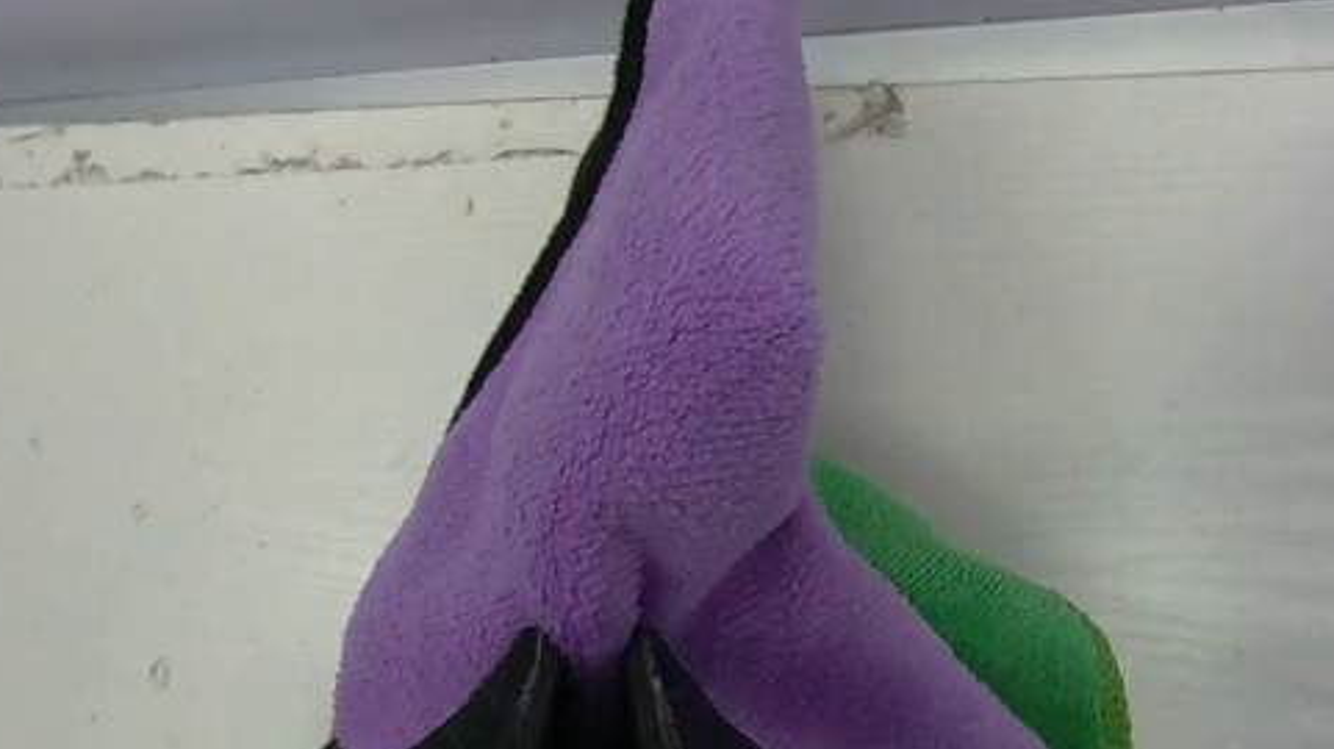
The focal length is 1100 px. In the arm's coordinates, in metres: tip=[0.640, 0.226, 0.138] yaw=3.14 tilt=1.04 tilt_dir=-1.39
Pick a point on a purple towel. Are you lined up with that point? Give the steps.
Purple towel: pixel (614, 489)
Where the gripper would land, going straight down: (591, 653)
Error right in the picture ~ 0.009 m
Error up in the picture ~ 0.019 m
Picture right, in the arm's axes = (cos(yaw), sin(yaw)) = (cos(3.14), sin(3.14)) = (-1.000, 0.002)
Picture up, in the arm's axes = (-sin(yaw), cos(yaw)) = (-0.002, -1.000)
Move = error right * picture right + error up * picture up = 0.009 * (-1.000, 0.002) + 0.019 * (-0.002, -1.000) = (-0.009, -0.019) m
Goal = tip + move = (0.640, 0.226) + (-0.009, -0.019) = (0.631, 0.207) m
Length of the move = sqrt((-0.009)**2 + (-0.019)**2) = 0.021 m
Lined up (within 0.02 m)? 0.021 >= 0.02, so no
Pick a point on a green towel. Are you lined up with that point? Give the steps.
Green towel: pixel (1013, 631)
Where the gripper would land, going straight down: (591, 653)
Error right in the picture ~ 0.059 m
Error up in the picture ~ 0.005 m
Picture right, in the arm's axes = (cos(yaw), sin(yaw)) = (cos(3.14), sin(3.14)) = (-1.000, 0.002)
Picture up, in the arm's axes = (-sin(yaw), cos(yaw)) = (-0.002, -1.000)
Move = error right * picture right + error up * picture up = 0.059 * (-1.000, 0.002) + 0.005 * (-0.002, -1.000) = (-0.059, -0.005) m
Goal = tip + move = (0.640, 0.226) + (-0.059, -0.005) = (0.581, 0.221) m
Length of the move = sqrt((-0.059)**2 + (-0.005)**2) = 0.059 m
Lined up (within 0.02 m)? 0.059 >= 0.02, so no
